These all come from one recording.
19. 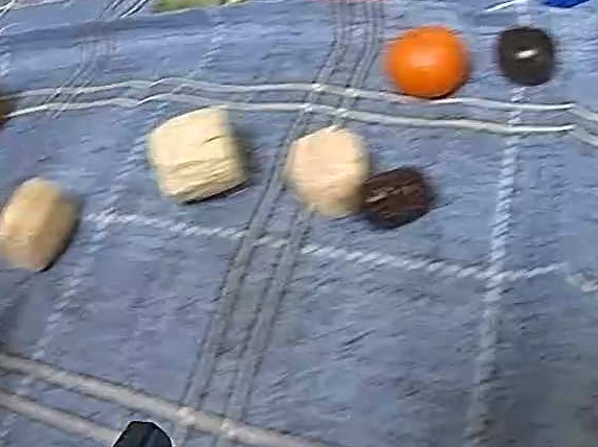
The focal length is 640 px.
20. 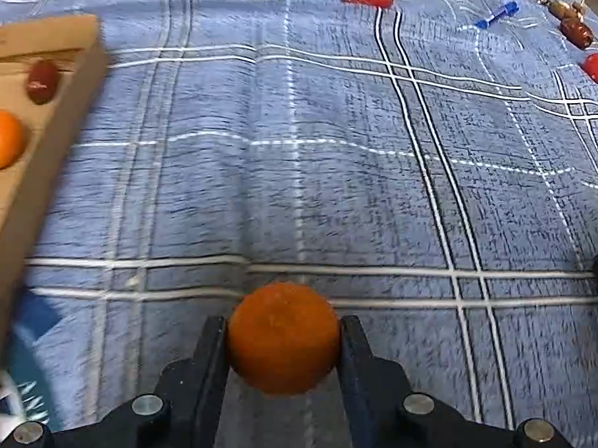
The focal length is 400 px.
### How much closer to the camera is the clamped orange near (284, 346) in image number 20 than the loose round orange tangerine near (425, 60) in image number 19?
15.3 centimeters

